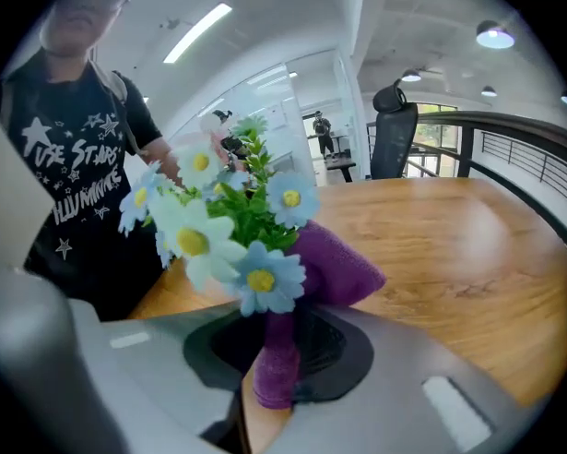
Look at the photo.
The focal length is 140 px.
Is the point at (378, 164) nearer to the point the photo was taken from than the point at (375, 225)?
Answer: Nope.
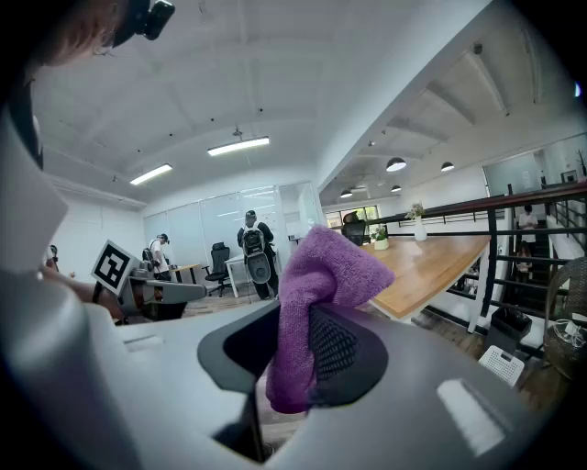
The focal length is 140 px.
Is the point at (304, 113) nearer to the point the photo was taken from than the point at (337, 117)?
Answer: Nope.
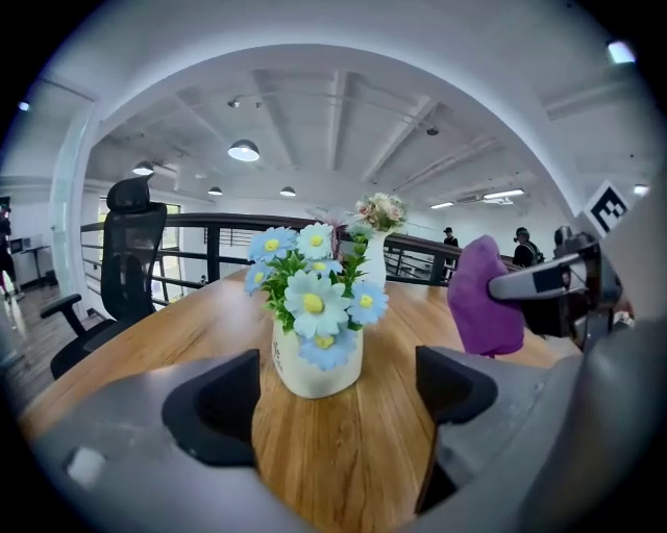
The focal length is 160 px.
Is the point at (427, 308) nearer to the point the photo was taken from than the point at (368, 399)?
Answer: Nope.
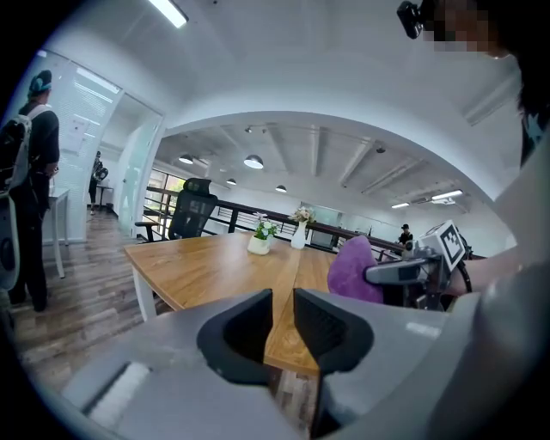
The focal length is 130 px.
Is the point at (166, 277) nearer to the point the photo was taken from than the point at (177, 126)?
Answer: Yep.
